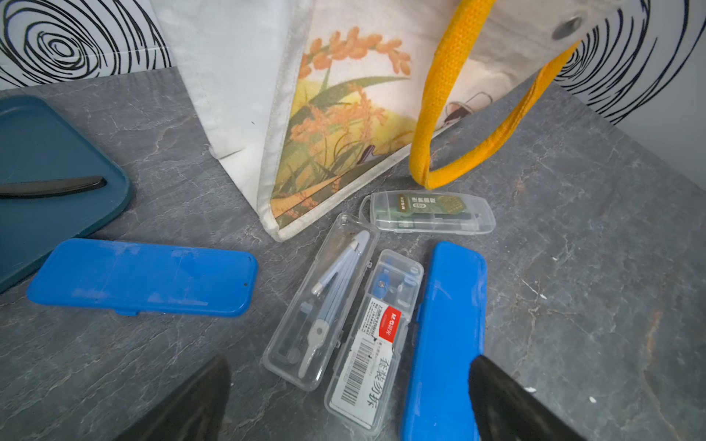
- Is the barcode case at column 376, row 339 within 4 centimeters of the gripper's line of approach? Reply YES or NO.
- NO
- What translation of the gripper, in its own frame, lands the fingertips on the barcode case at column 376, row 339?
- Right by 1.9 centimeters / down by 7.2 centimeters / forward by 6.8 centimeters
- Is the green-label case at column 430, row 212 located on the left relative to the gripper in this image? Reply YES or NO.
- NO
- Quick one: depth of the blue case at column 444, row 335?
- Approximately 19.5 centimeters
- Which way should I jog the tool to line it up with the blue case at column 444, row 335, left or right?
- Right
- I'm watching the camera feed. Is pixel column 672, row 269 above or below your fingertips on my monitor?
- Above
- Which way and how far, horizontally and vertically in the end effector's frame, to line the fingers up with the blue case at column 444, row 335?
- Right by 7.4 centimeters / down by 7.4 centimeters
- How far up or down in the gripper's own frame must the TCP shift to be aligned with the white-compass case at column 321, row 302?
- Down by 5.9 centimeters
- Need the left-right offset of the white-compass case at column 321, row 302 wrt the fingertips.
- Left by 2.4 centimeters
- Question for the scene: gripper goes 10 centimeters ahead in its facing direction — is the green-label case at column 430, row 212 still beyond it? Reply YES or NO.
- YES
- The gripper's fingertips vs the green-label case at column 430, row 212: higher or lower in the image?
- Lower
